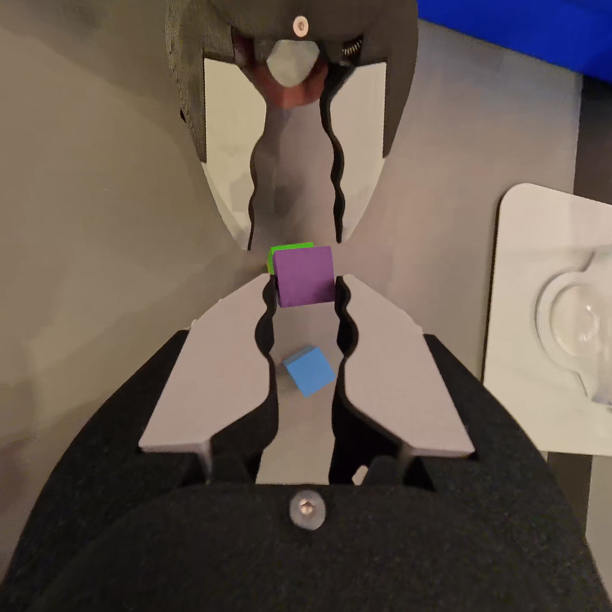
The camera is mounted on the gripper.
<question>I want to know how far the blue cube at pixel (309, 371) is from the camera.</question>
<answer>about 0.201 metres</answer>
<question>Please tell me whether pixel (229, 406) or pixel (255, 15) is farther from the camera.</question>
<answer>pixel (255, 15)</answer>
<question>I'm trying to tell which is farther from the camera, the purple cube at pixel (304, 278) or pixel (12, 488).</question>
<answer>pixel (12, 488)</answer>
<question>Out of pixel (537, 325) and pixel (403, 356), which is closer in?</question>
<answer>pixel (403, 356)</answer>
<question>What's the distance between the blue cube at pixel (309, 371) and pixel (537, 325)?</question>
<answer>about 0.204 metres</answer>
